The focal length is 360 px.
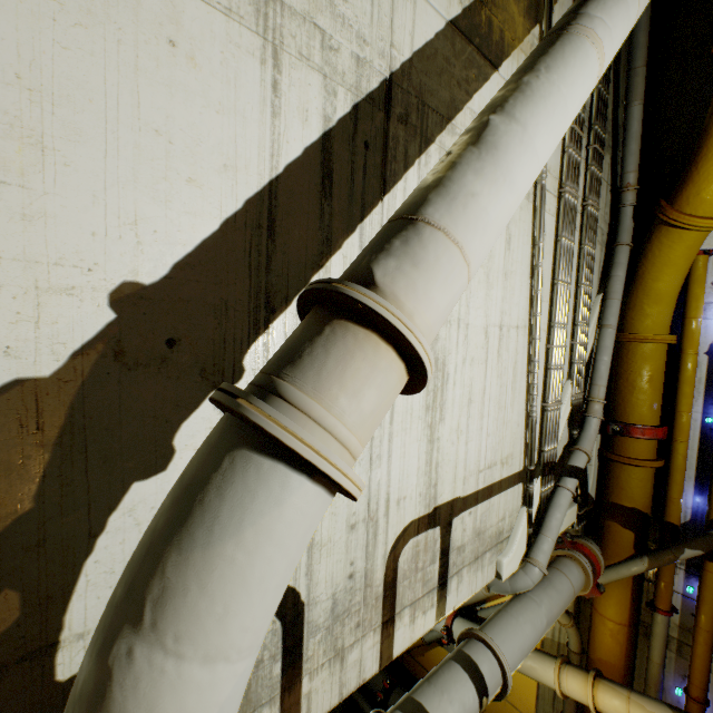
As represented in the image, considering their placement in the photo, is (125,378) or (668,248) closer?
(125,378)

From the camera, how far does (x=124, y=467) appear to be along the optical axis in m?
1.87

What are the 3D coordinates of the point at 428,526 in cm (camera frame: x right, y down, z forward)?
(74, 174, 366)

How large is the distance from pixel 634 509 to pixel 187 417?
25.2 ft

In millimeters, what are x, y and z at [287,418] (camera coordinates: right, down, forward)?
(-201, 181, 1045)

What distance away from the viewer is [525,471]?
5.05 metres

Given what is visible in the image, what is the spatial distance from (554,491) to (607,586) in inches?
122

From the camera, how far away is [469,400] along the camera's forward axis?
13.0 feet

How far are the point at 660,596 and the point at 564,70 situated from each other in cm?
832

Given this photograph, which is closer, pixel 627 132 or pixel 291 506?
pixel 291 506

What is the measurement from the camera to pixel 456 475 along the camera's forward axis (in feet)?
12.8

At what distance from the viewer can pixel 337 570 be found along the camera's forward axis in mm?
2895

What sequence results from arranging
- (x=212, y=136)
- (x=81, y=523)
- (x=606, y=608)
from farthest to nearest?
(x=606, y=608)
(x=212, y=136)
(x=81, y=523)

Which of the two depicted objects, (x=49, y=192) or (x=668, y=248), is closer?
(x=49, y=192)

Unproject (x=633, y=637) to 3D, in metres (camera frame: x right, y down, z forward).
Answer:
(5.04, 5.12, 6.49)

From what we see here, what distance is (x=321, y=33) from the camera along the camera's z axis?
2420mm

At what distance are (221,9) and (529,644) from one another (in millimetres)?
6342

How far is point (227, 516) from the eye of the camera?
1012mm

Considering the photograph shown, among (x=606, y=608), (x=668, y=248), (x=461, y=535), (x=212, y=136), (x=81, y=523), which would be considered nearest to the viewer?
(x=81, y=523)

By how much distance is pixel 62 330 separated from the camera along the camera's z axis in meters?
1.67

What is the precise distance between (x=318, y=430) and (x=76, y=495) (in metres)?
1.47

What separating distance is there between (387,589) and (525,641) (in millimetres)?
2140

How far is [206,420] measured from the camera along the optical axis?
2.13 meters
